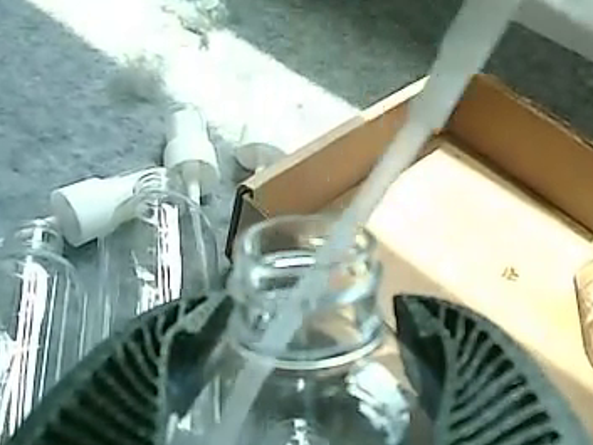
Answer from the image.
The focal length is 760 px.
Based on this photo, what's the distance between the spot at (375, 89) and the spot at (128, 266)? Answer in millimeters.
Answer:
174 millimetres.
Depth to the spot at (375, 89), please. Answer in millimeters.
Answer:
402 millimetres.
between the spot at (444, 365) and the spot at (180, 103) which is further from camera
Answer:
The spot at (180, 103).
